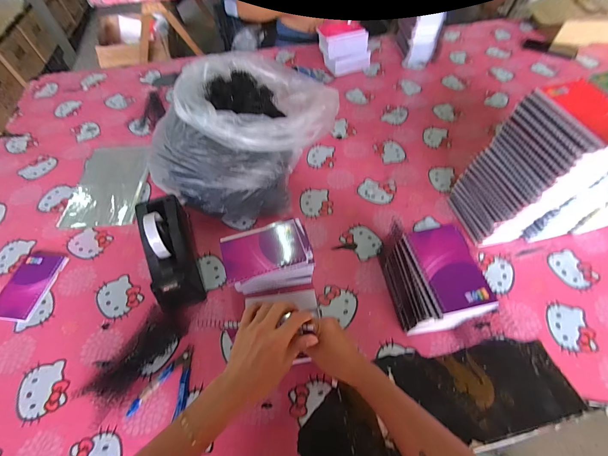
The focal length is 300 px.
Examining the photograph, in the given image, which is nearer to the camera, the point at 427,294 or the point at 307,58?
the point at 427,294

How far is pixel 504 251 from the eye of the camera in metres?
0.617

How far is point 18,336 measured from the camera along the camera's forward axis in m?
0.537

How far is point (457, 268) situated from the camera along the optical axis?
0.428 meters

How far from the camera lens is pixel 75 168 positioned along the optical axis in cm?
78.0

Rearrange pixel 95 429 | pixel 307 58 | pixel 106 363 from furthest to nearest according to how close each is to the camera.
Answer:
1. pixel 307 58
2. pixel 106 363
3. pixel 95 429

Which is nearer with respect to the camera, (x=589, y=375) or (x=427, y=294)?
(x=427, y=294)

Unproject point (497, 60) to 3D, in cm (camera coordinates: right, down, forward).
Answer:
(69.7, -60.5, 107.5)

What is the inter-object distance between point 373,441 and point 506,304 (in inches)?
13.39

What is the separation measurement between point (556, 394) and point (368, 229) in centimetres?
40.7

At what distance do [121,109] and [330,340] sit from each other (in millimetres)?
960

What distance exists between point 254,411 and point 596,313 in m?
0.630

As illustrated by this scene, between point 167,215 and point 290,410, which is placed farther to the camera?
point 167,215

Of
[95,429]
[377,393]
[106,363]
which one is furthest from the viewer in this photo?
[106,363]

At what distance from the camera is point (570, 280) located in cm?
58.0

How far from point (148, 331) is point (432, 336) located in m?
0.493

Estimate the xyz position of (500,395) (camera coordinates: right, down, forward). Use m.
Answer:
(0.310, 0.265, 0.471)

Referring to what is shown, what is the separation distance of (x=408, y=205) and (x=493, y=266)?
0.689 ft

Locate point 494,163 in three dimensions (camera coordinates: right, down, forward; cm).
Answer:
(34.1, -11.5, 53.4)

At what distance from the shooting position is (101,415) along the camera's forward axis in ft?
1.501

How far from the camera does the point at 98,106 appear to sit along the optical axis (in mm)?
949

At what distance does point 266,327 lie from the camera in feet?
1.301

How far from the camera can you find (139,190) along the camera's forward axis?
0.723 m
